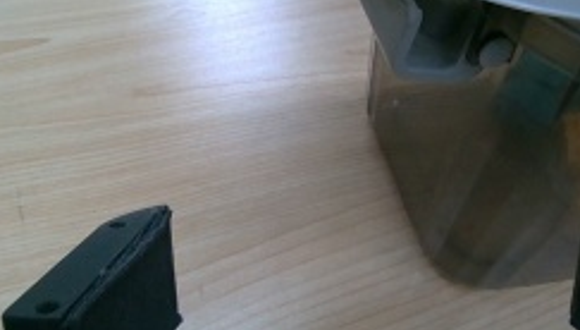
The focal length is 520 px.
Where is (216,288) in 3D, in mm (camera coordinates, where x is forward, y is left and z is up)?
(198, 28, -47)

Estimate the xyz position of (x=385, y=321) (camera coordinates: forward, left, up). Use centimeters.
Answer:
(19.2, -3.7, -6.0)

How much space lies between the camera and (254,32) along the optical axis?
0.991ft

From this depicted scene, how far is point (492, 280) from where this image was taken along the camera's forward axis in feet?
0.616

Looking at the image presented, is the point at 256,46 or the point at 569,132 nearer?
the point at 569,132

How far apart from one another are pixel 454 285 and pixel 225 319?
9.2cm

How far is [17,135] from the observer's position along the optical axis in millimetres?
242

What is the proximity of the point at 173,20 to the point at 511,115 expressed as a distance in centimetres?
22.1

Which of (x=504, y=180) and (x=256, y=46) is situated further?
(x=256, y=46)

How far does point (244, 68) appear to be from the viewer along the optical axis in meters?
0.281

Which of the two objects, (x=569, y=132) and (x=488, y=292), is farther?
(x=488, y=292)

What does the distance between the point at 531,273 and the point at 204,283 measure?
0.124 m

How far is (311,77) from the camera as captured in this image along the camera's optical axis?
0.280m

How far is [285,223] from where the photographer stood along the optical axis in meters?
0.219

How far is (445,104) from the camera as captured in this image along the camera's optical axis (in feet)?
0.544

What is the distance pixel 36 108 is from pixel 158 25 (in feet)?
0.273

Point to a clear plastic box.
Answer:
(562,159)

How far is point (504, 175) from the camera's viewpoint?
0.148m
